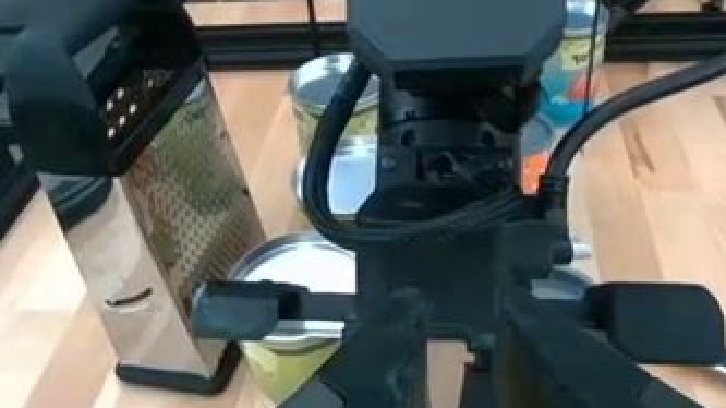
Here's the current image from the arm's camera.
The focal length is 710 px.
Question: How far does the hand need to go straight ahead to be even with the steel box grater?
A. 0.553 m B. 0.371 m C. 0.250 m
Answer: C

Question: camera to the small can at [312, 84] distance pls
A. 0.221 m B. 0.105 m C. 0.464 m D. 0.974 m
Answer: C

Question: Is the small can at [312, 84] on the gripper's line, within 0.05 m?
A. No B. Yes
Answer: A

Question: Looking at the image, how far left or right of the fingertips is the steel box grater?
A. right 0.148 m B. left 0.148 m
Answer: B

